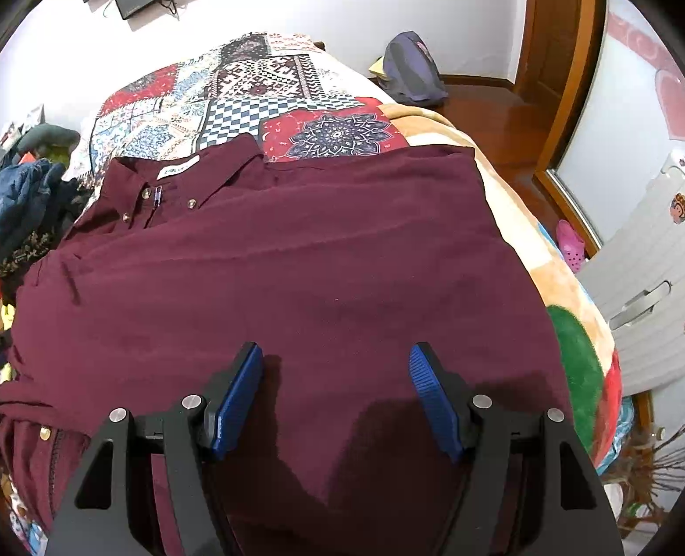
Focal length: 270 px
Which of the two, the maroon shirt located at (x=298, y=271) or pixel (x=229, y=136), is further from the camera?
Pixel (x=229, y=136)

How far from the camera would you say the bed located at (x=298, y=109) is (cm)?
Around 34 cm

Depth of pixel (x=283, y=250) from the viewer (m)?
Around 0.15 m

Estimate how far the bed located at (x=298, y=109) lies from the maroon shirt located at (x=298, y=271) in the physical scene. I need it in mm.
Around 313 mm

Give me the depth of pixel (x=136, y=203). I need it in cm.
Around 22 cm

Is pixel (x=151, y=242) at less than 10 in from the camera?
Yes

